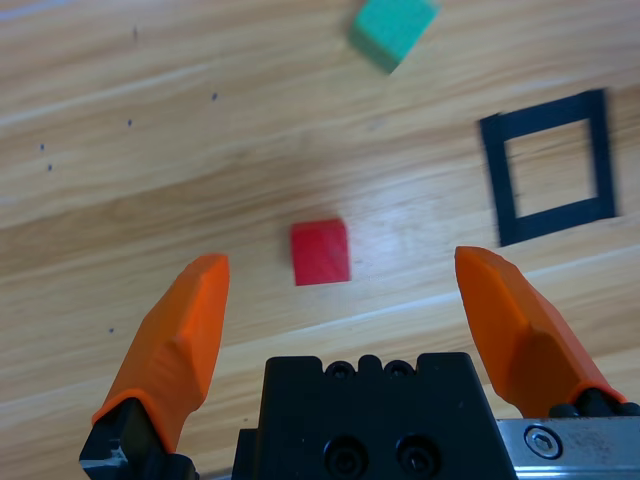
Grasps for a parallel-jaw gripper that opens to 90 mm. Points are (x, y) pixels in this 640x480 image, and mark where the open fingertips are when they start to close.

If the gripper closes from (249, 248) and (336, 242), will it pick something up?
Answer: No

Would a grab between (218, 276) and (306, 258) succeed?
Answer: No

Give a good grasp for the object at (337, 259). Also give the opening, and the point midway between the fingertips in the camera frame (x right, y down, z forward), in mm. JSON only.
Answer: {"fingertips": [[279, 251], [359, 243]], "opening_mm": 62, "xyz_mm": [0, 3, 304]}

